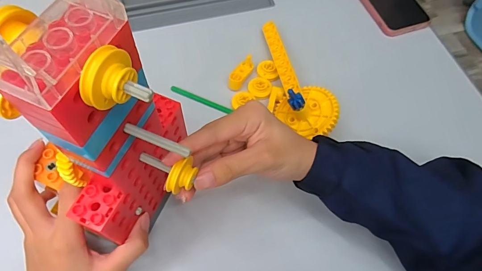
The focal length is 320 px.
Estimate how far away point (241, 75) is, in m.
0.435
